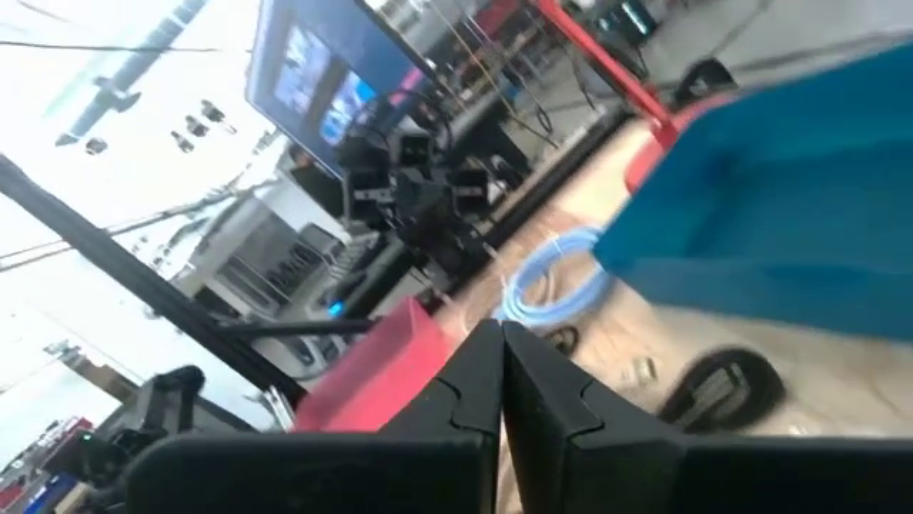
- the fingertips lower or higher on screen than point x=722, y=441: higher
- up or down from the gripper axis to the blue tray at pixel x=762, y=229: down
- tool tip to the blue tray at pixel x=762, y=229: 34.0 cm
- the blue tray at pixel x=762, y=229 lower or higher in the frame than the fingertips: higher
